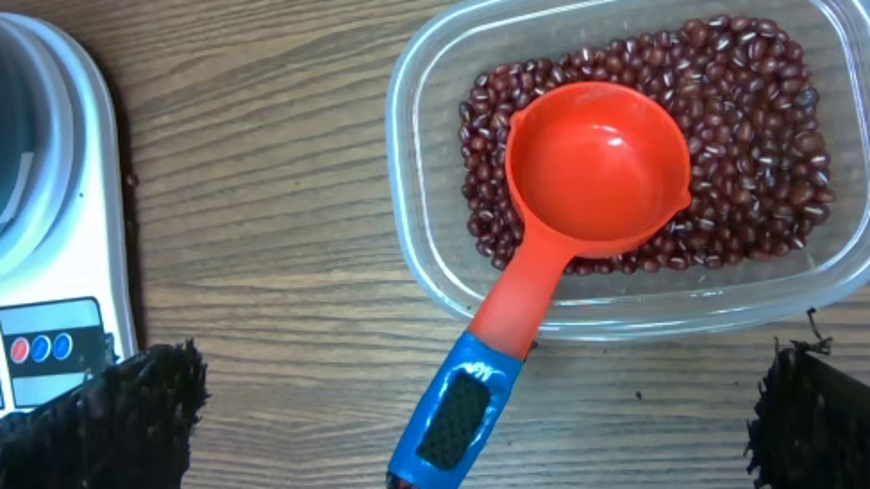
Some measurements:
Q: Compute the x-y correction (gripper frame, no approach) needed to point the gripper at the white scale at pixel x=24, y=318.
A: Left: 24.5 cm; down: 12.8 cm
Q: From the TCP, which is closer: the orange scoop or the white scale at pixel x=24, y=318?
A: The orange scoop
